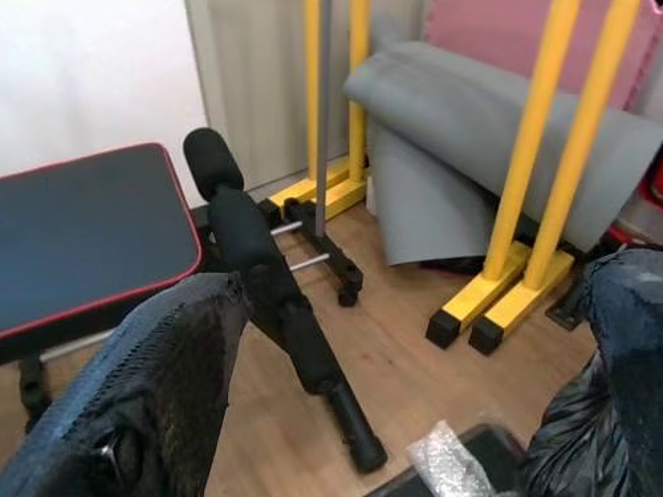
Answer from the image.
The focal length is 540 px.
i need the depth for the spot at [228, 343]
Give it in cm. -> Roughly 9.4 cm
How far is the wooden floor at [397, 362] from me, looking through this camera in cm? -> Roughly 105.2 cm
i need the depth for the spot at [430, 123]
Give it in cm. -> Roughly 105.7 cm
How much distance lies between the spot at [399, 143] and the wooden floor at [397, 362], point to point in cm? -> Roughly 45.4 cm
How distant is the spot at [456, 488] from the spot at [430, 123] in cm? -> Roughly 65.6 cm
